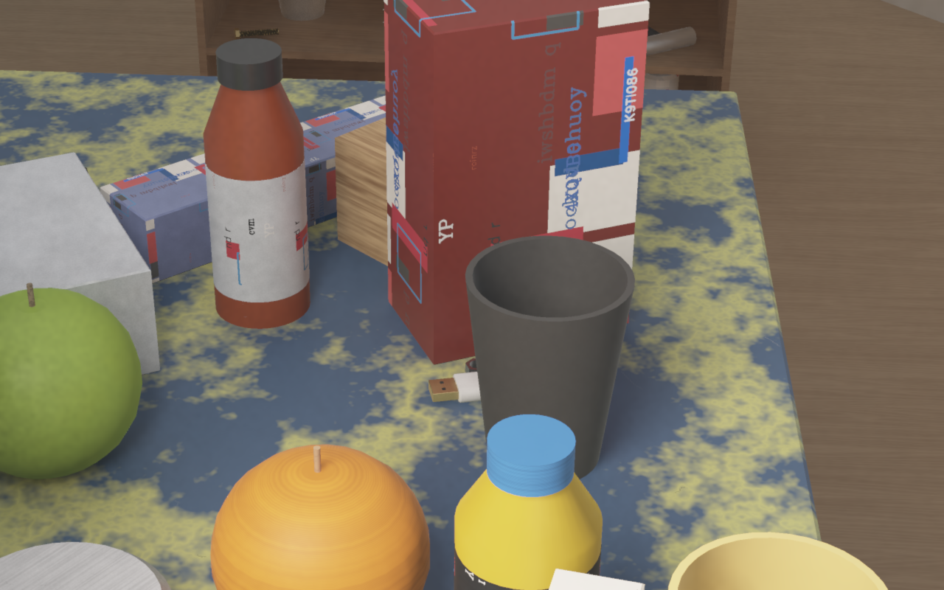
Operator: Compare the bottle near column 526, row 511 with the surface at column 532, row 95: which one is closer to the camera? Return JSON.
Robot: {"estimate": "bottle near column 526, row 511"}
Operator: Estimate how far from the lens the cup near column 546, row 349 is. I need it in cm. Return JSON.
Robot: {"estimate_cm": 72.4}
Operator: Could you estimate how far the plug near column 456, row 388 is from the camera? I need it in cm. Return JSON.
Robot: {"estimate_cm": 82.3}
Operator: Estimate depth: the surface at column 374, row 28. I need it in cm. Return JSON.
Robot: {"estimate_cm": 264.6}
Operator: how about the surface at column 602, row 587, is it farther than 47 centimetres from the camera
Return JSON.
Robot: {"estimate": true}
